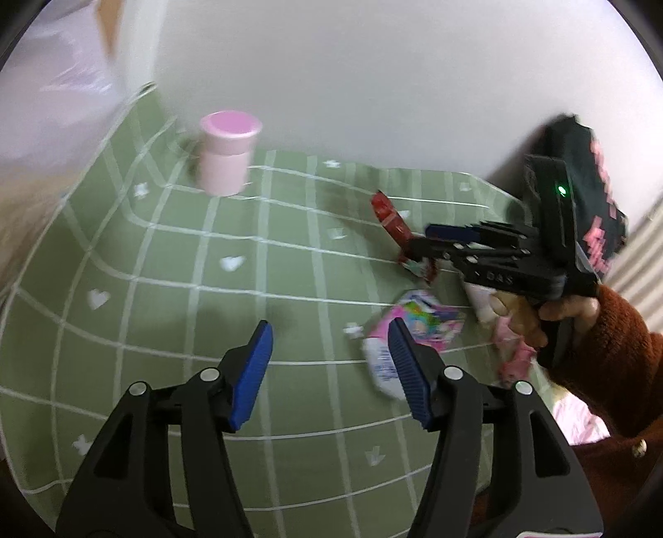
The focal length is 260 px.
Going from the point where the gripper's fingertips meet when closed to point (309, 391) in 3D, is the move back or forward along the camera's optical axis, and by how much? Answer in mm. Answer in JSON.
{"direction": "forward", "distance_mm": 28}

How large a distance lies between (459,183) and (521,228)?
0.420 feet

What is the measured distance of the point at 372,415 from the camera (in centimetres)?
16.3

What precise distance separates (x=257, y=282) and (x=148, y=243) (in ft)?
0.316

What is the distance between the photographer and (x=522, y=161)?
1.045ft

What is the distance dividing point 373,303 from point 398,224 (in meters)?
0.080

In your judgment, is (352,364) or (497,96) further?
(497,96)

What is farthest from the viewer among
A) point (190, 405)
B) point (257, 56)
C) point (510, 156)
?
point (510, 156)

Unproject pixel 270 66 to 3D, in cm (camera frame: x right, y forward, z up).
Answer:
(-5.8, 18.5, 19.6)

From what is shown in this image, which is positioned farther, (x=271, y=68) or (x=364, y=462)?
(x=271, y=68)

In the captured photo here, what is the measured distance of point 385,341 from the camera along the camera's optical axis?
0.202 metres

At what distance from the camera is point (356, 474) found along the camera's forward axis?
131mm

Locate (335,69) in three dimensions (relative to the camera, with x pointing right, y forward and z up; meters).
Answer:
(0.006, 0.199, 0.200)

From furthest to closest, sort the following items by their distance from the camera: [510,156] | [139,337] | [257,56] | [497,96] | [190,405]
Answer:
[510,156] → [497,96] → [257,56] → [139,337] → [190,405]

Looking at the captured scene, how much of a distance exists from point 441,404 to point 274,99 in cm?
28.1

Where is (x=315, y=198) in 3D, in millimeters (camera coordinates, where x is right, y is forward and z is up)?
(-15, 267, 75)

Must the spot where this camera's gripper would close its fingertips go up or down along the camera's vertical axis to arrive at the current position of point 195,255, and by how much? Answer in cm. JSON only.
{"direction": "up", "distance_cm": 4.4}

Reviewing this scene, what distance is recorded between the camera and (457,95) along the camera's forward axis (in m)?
0.227

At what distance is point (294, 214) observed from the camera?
0.245m

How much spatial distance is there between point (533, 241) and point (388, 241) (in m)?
0.159

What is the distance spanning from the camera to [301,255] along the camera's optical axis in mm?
224

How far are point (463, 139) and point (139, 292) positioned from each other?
402 mm

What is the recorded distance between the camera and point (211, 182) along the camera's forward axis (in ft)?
0.646

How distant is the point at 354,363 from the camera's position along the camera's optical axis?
18.4cm

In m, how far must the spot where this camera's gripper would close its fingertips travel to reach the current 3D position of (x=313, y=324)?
0.062

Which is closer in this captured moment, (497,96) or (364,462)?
(364,462)

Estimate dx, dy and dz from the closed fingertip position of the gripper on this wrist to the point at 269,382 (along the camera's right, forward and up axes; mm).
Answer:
(-39, 22, -41)
